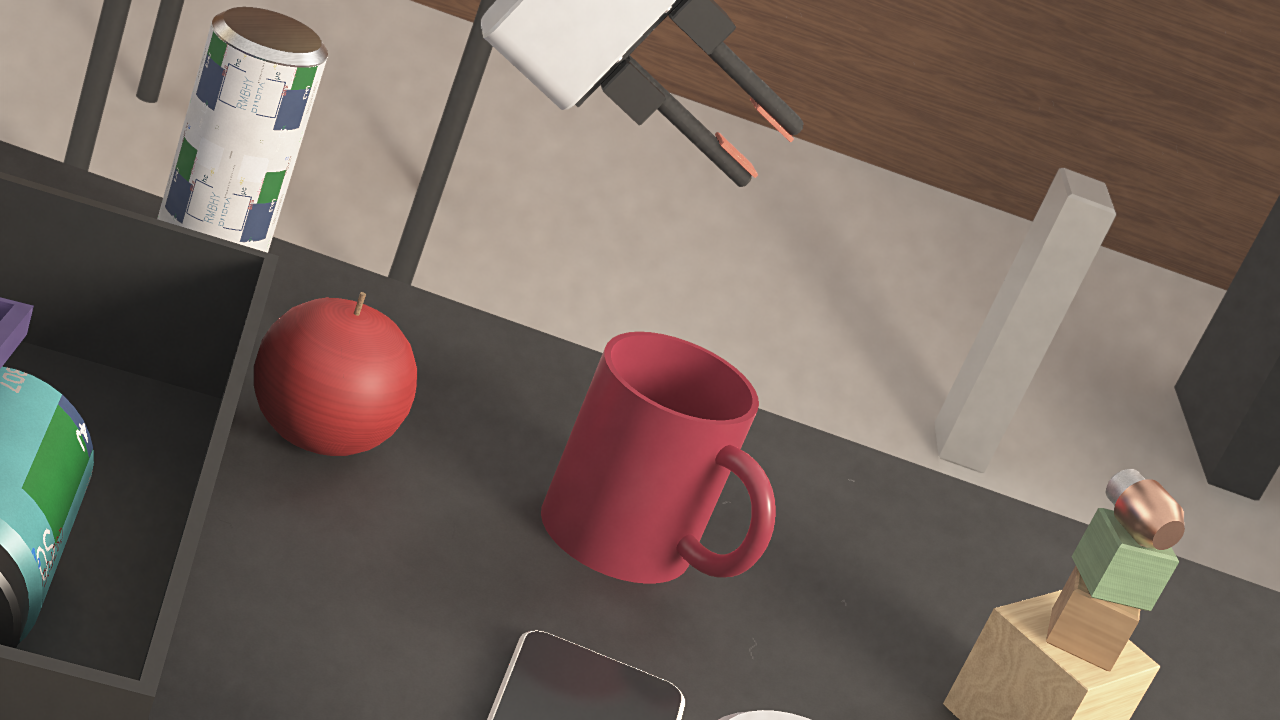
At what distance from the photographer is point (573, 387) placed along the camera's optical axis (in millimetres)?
1036

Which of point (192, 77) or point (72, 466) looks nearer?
point (72, 466)

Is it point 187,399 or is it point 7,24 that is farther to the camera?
point 7,24

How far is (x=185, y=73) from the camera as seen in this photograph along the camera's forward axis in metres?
2.80

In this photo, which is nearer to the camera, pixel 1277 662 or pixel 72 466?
pixel 72 466

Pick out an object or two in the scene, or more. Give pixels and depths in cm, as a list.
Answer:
- can (244, 126): 92.9 cm
- plug (1145, 510): 83.8 cm

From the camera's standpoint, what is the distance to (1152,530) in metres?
0.84

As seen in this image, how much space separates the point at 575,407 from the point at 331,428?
0.578ft

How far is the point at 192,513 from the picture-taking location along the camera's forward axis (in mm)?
705

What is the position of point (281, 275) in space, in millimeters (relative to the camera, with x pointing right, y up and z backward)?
(-177, 42, -1030)

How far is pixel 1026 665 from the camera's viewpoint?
2.865 ft

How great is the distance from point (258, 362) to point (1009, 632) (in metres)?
0.34

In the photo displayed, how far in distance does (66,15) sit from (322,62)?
2026mm

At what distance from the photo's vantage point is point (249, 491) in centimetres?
86.2

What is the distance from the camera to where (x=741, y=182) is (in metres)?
1.06

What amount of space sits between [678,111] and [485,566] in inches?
11.12

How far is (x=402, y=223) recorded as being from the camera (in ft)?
8.67

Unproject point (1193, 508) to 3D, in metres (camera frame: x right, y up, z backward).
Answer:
(0.726, -0.195, -2.741)
